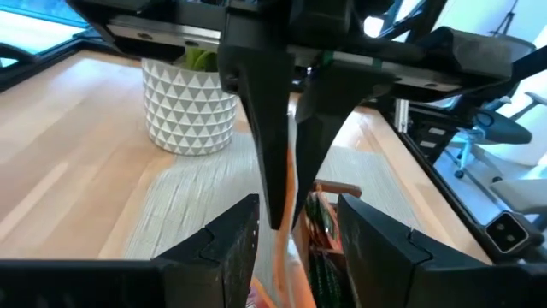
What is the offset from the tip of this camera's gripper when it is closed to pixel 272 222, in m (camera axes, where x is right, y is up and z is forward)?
(-0.012, -0.014, 0.028)

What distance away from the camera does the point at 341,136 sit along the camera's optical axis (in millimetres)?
566

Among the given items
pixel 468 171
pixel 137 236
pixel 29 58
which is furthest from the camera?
pixel 468 171

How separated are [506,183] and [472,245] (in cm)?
46.5

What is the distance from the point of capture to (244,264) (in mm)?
73

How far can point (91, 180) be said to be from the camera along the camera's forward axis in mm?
320

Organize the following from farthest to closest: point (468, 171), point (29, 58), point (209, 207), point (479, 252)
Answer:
point (468, 171) → point (29, 58) → point (479, 252) → point (209, 207)

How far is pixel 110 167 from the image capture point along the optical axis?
34.4 cm

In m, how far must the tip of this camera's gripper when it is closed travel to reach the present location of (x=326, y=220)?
0.178

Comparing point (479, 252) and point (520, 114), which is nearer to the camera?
point (479, 252)

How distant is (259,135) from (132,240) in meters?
0.221

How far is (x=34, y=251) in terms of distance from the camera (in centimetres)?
24.2

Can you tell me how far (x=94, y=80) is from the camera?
0.507 m

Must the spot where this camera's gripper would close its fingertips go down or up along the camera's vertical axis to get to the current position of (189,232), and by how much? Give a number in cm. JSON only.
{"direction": "down", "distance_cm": 6.2}

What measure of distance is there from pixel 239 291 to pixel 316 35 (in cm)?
10.0

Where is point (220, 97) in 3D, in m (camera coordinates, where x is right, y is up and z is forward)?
(-0.071, 0.076, 0.359)

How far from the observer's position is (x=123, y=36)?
0.393 feet

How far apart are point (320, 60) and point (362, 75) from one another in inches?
0.80

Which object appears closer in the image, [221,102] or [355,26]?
[355,26]

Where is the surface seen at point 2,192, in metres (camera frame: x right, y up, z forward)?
(-0.281, -0.036, 0.281)

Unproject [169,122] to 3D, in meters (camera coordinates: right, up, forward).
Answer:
(-0.140, 0.045, 0.363)

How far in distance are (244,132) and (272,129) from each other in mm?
367

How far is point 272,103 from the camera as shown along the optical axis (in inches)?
4.70

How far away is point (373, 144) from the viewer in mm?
572

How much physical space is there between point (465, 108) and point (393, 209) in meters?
0.541

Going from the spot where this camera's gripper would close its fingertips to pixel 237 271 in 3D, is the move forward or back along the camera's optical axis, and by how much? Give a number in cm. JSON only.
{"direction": "back", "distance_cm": 4.4}

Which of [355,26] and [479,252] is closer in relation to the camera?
[355,26]
